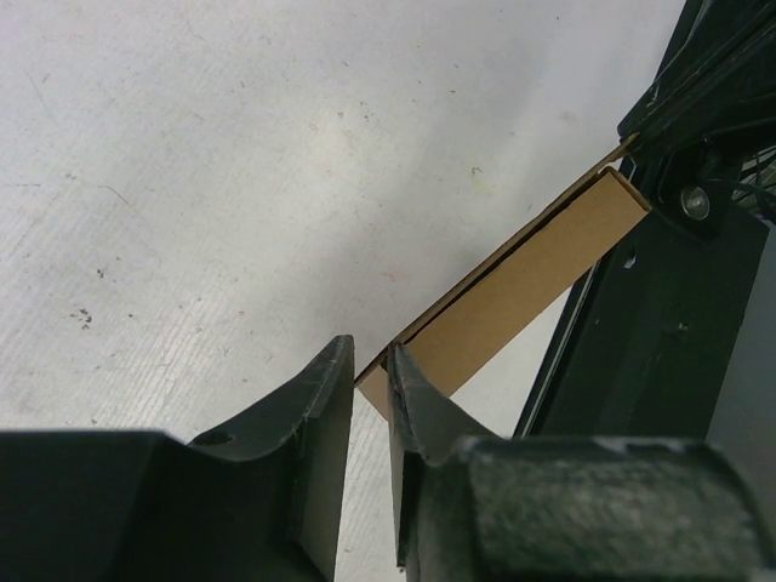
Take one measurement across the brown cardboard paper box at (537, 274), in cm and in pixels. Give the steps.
Real span ≈ 3.0 cm
Endpoints: (508, 241), (557, 298)
Apparent span = √((557 − 508)² + (298 − 241)²) = 75 px
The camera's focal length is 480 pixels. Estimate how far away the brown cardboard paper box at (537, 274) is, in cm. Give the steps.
Distance = focal length × real span ÷ apparent span = 480 × 3.0 ÷ 75 = 19.2 cm
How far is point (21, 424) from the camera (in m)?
0.242
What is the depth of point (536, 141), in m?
0.360
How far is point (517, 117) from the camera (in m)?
0.358
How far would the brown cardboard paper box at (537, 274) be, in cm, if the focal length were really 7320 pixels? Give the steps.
Distance = focal length × real span ÷ apparent span = 7320 × 3.0 ÷ 75 = 292.8 cm
